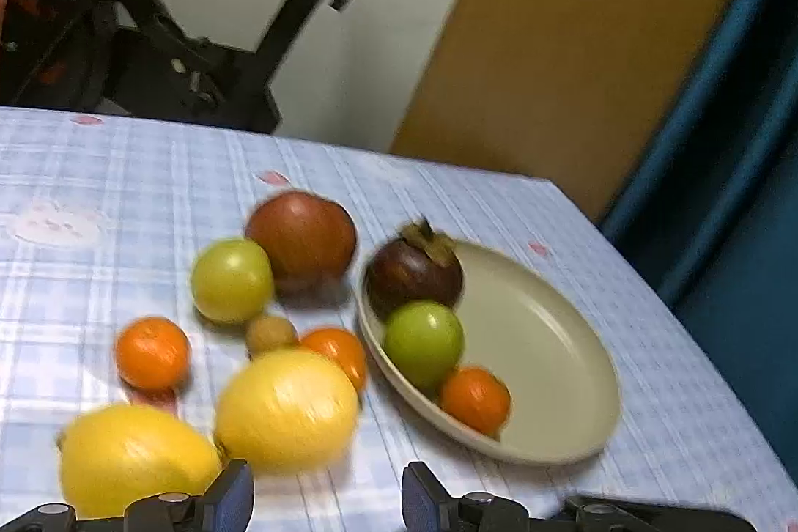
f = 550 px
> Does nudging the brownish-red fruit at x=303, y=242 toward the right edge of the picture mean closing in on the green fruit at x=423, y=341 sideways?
yes
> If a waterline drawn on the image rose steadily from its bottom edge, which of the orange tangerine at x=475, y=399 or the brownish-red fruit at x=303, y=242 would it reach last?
the brownish-red fruit
